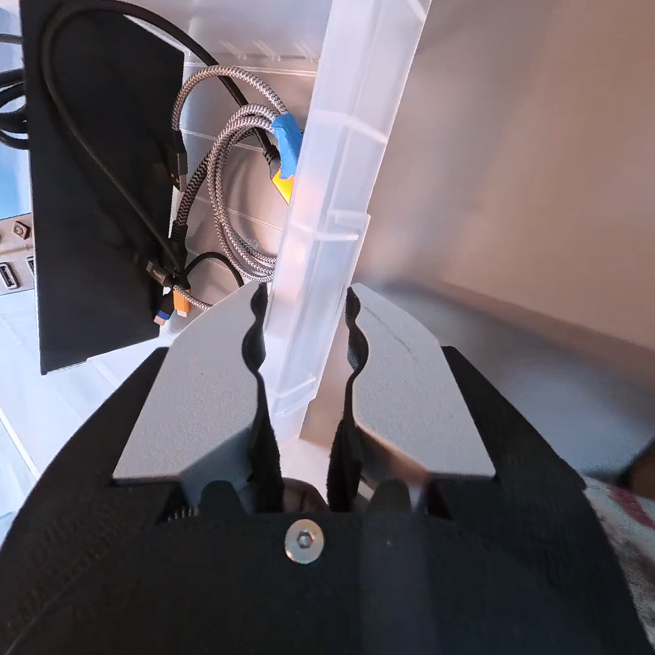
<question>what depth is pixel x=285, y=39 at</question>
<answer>0.13m</answer>
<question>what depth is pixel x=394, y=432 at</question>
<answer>0.07m</answer>
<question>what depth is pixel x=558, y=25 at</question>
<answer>0.10m</answer>
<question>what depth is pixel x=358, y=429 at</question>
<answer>0.07m</answer>
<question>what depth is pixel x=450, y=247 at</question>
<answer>0.13m</answer>
